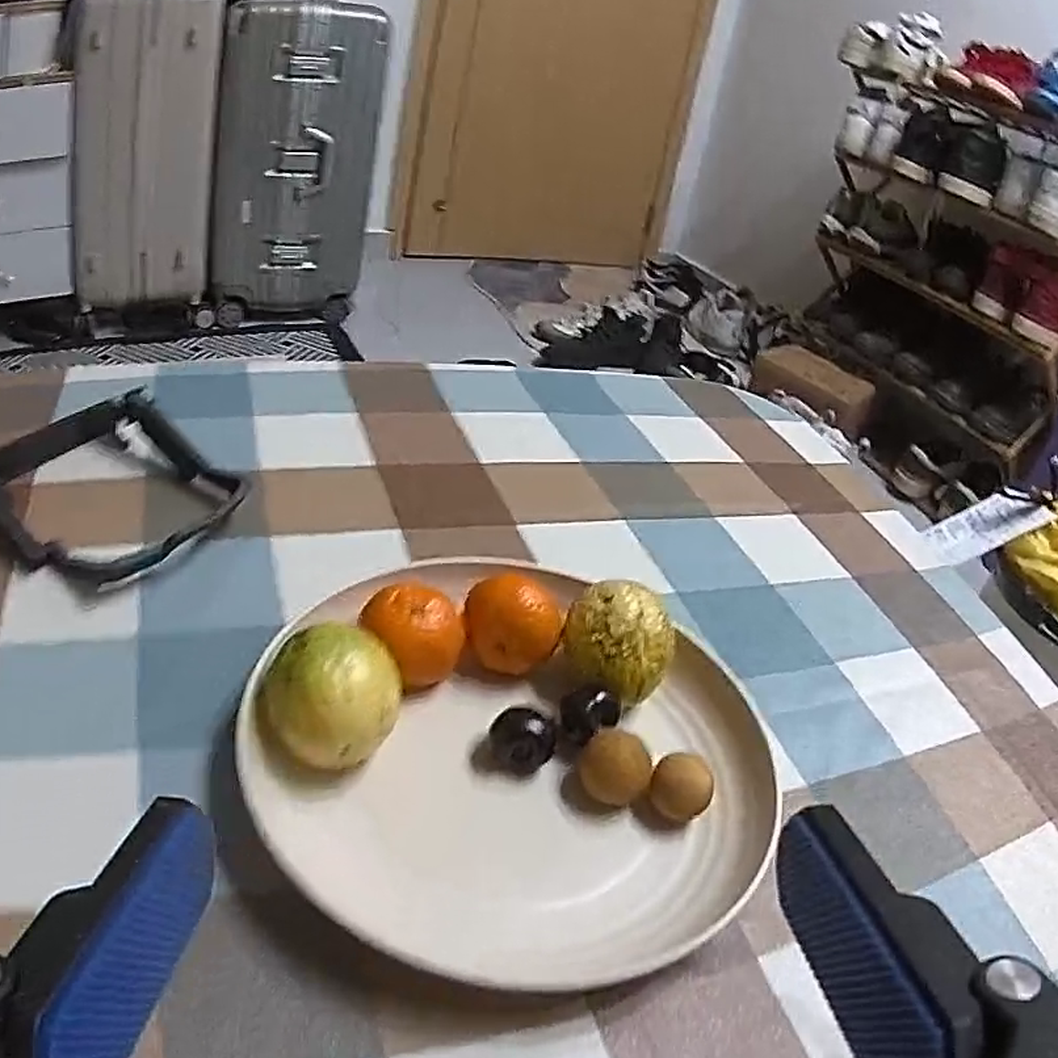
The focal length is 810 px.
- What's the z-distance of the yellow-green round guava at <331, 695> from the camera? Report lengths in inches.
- 10.1 inches
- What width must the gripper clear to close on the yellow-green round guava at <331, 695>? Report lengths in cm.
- 4.6 centimetres
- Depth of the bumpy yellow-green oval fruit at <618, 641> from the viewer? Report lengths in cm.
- 30.8 centimetres
